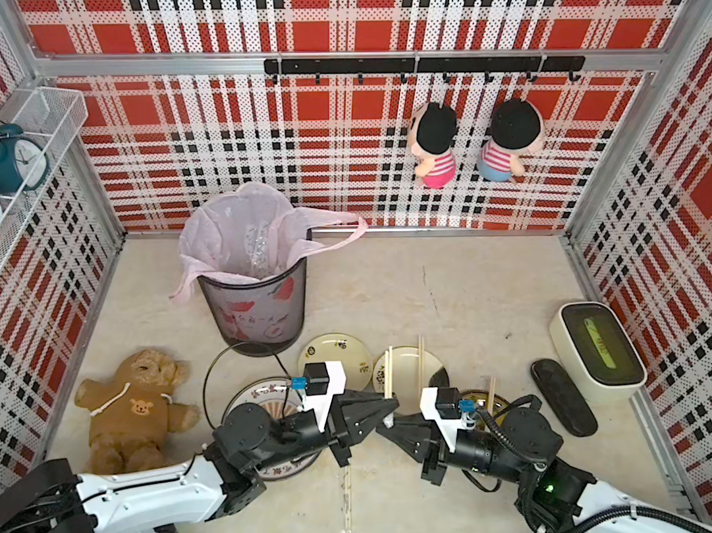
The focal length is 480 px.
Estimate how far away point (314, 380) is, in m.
0.57
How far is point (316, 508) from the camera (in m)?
0.82
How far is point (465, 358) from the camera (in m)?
1.01
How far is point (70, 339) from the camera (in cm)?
107.0
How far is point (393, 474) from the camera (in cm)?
85.8
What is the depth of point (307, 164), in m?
1.14
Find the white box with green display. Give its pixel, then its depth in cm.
(589, 339), 96.0 cm
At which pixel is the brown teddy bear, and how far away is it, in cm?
(136, 409), 85.2 cm
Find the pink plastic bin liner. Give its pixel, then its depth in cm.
(243, 233), 97.7 cm
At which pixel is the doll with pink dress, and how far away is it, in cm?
(432, 132), 97.1 cm
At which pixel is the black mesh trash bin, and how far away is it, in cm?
(266, 316), 89.6 cm
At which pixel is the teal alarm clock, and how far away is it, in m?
(12, 162), 0.724 m
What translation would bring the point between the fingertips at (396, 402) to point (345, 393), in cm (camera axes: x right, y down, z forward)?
-6.9, -1.3, -0.4
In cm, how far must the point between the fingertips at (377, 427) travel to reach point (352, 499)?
20.8
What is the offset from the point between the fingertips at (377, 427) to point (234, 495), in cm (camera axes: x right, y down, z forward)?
-18.8, 5.2, -10.4
